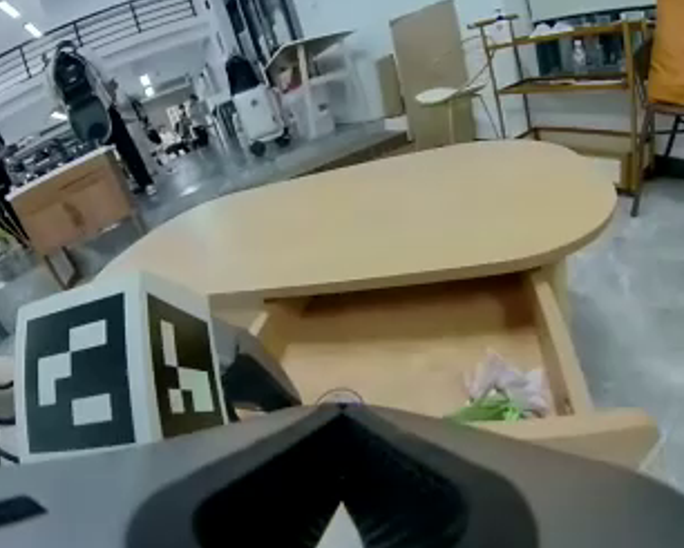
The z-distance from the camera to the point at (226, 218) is 0.74 m.
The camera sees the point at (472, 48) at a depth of 1.65 m.
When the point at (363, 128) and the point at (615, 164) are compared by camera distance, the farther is the point at (363, 128).
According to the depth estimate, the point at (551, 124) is 1.57 m from the camera.
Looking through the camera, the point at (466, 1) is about 1.51 m away.
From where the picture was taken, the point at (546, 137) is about 1.58 m away.
